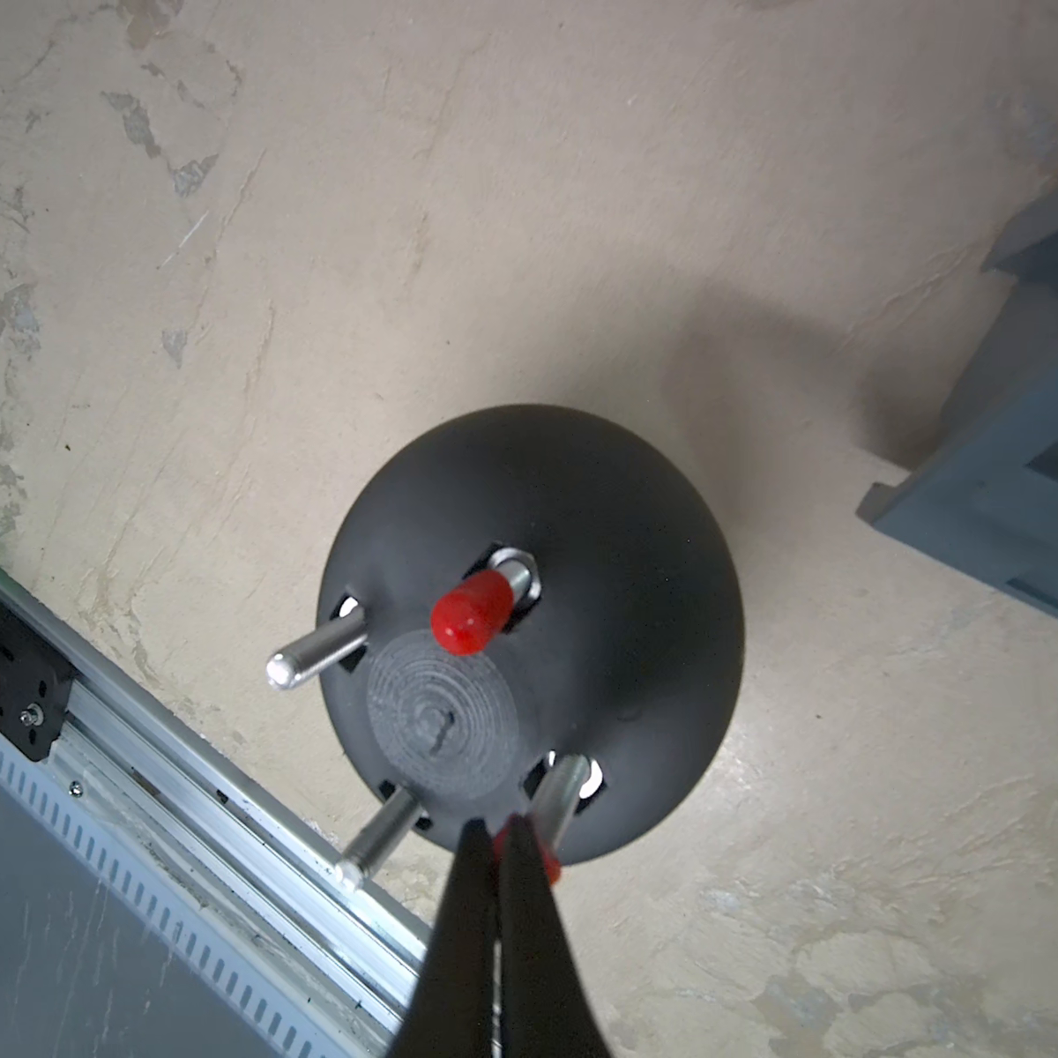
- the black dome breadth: 10.2cm
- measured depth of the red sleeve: 9.9cm
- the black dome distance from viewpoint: 12.7cm
